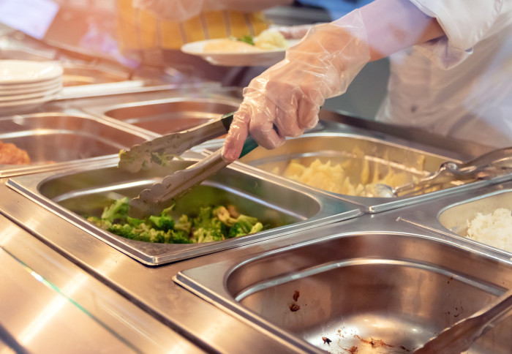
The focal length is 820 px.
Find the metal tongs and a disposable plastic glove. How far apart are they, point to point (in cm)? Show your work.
Metal tongs: pixel (182, 176), depth ≈ 81.1 cm
Disposable plastic glove: pixel (300, 85), depth ≈ 85.2 cm
Gap across the image ≈ 15.1 cm
Depth gap = 85.2 - 81.1 = 4.1 cm
Distance = √(gap across the image² + depth gap²) = √(15.1² + 4.1²) = 15.6 cm
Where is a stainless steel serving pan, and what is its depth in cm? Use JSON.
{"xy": [209, 192], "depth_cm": 98.2}
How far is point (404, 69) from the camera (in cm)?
124.4
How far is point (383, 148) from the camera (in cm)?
110.3
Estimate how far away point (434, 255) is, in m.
0.78
